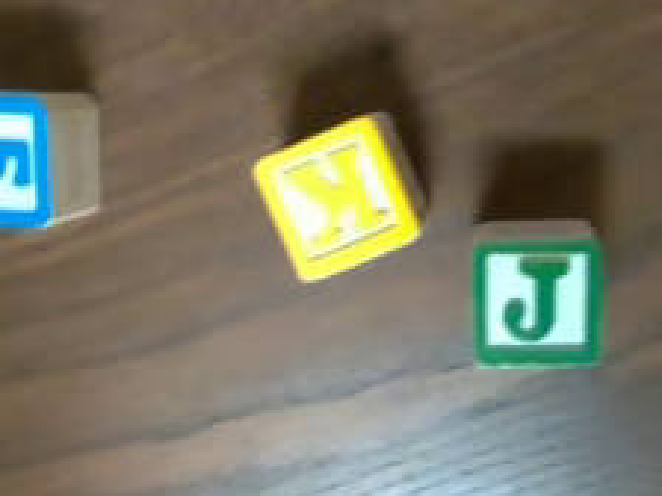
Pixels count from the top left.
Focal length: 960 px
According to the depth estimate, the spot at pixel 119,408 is 27.4 centimeters from the camera.
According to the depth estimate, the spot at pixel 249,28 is 24.8 centimeters from the camera.
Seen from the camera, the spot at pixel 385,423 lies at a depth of 26.0 centimeters.
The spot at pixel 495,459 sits 25.6 centimeters from the camera.
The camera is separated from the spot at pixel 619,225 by 23.9 centimeters.
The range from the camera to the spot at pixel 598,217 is 24.0 centimeters.
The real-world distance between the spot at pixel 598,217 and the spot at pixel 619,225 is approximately 0.6 centimeters.
